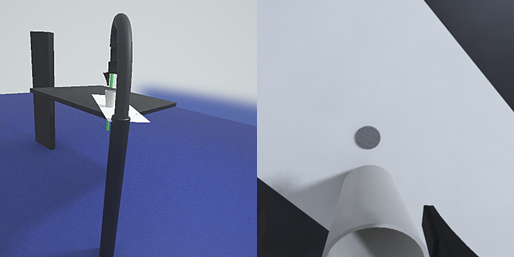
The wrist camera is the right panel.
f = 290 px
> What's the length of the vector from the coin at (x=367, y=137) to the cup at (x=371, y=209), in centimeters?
Roughly 7.6 cm.
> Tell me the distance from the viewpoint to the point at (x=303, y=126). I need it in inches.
About 9.6 in.
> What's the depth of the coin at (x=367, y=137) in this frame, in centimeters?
It's roughly 25.2 cm from the lens.
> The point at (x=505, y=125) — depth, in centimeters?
The camera is 26.3 cm from the point at (x=505, y=125).
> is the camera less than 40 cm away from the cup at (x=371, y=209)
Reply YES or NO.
YES.
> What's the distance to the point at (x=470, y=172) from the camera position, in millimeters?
278 mm.
